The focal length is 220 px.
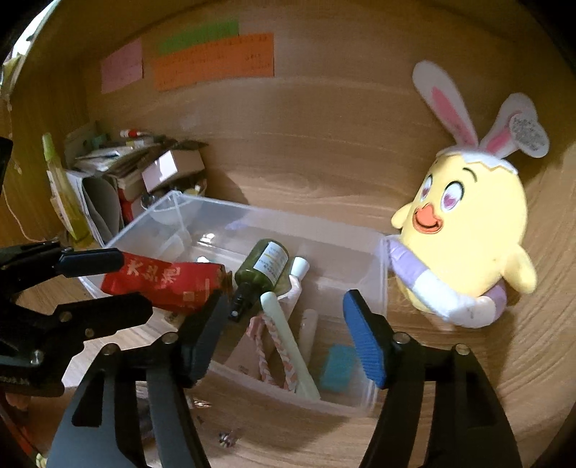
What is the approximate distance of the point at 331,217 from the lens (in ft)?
1.074

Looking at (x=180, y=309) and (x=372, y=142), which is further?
(x=372, y=142)

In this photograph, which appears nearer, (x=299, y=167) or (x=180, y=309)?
(x=180, y=309)

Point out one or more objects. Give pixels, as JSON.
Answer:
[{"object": "clear bin", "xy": [382, 288]}, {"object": "braided cord", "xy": [277, 346]}]

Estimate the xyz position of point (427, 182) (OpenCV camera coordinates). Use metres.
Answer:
(0.148, -0.058, 0.190)

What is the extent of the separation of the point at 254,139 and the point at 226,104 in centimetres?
6.7

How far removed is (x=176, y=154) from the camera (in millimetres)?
268

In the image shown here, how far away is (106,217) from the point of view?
0.265 m

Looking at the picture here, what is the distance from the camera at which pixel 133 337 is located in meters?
0.182

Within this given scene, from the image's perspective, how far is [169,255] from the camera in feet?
0.874

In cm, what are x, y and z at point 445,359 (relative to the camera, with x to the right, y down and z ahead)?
(6.4, 4.8, 6.1)

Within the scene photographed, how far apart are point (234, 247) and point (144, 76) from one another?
13.41 inches

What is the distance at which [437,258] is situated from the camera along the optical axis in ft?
0.507

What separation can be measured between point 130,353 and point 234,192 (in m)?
0.310

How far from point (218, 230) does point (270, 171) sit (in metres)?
0.116

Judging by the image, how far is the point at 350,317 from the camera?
4.18 inches

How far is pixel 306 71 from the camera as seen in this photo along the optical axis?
0.212 metres
